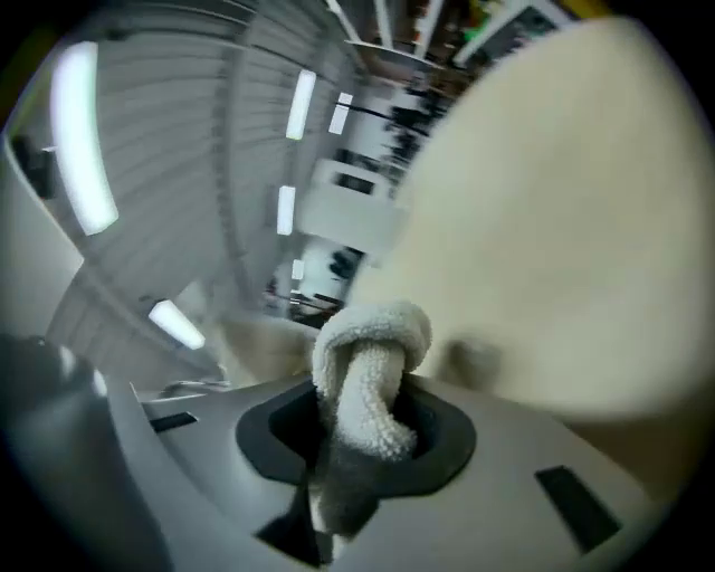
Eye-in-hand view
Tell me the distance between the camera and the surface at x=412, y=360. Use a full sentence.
Along the camera's viewing axis, the surface at x=412, y=360 is 8.5 centimetres out.
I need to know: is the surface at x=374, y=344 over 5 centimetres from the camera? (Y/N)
Y
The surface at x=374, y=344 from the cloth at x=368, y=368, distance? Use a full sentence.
The direct distance between the surface at x=374, y=344 and the cloth at x=368, y=368 works out to 1.1 centimetres.
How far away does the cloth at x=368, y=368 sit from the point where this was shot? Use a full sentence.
From the viewpoint of this photo, the cloth at x=368, y=368 is 7.2 centimetres away.
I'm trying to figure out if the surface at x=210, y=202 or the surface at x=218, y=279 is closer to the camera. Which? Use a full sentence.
Between the surface at x=218, y=279 and the surface at x=210, y=202, the nearer to the camera turns out to be the surface at x=210, y=202.
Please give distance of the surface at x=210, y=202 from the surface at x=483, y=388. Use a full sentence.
As the crow flies, the surface at x=210, y=202 to the surface at x=483, y=388 is 276.7 centimetres.
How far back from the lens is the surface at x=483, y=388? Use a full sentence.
The range from the camera to the surface at x=483, y=388 is 8.2 centimetres.
